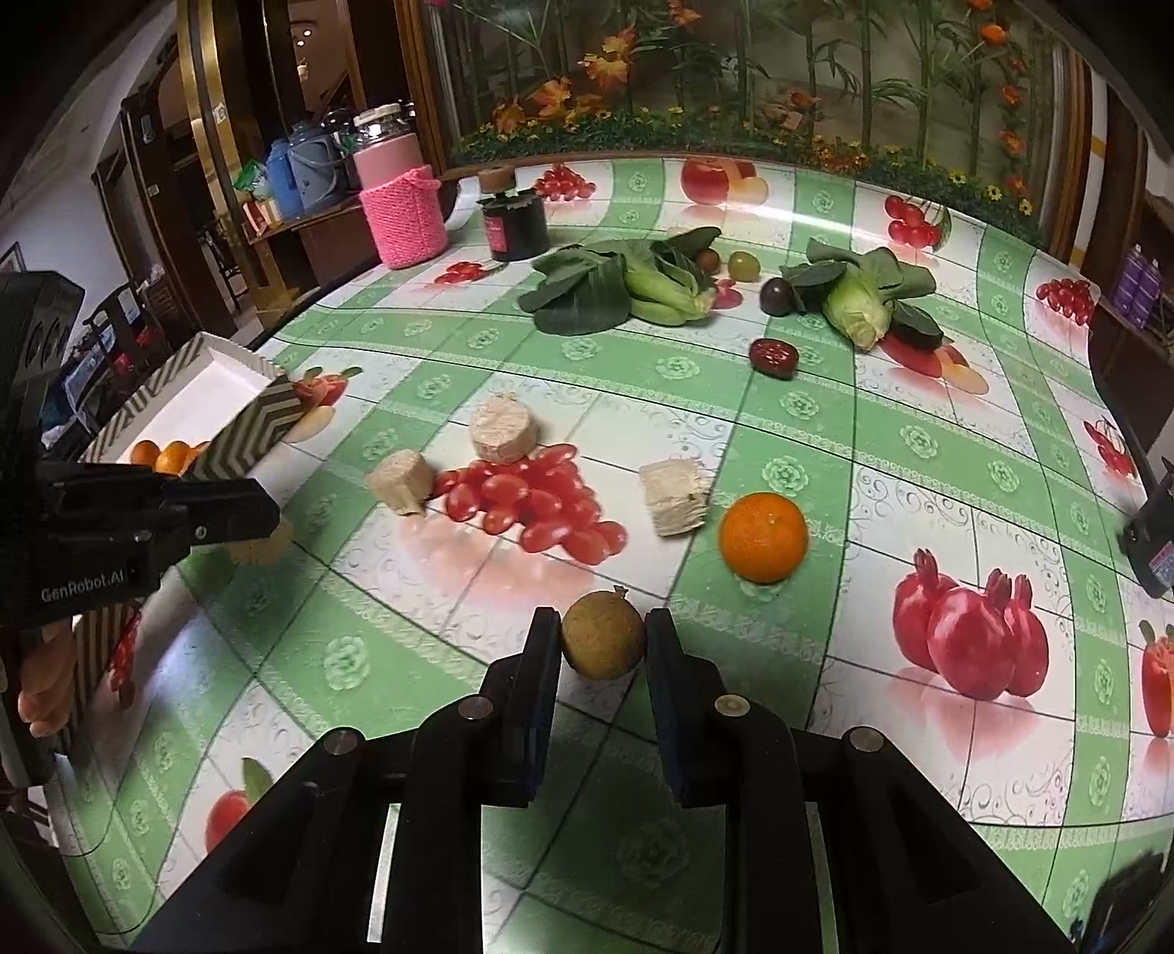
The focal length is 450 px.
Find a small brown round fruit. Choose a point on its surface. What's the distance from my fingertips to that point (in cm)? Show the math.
Where the fingertips would meet: at (602, 629), depth ≈ 12.9 cm
Small brown round fruit: at (604, 635), depth ≈ 10.9 cm
Forward = object depth - fingertip depth = 10.9 - 12.9 = -2.0 cm
Right of the fingertips ≈ 0.0 cm
Down from the fingertips ≈ -0.4 cm
Straight-line distance = sqrt(forward^2 + right^2 + down^2) = sqrt((-2.0)^2 + 0.0^2 + (-0.4)^2) = 2.0 cm
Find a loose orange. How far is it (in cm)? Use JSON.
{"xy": [764, 538], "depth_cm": 13.8}
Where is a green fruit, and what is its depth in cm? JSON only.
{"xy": [743, 266], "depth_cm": 29.3}
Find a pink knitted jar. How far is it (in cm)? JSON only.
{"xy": [402, 199], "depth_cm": 33.9}
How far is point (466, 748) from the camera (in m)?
0.067
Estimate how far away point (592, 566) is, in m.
0.162
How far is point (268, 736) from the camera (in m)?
0.122
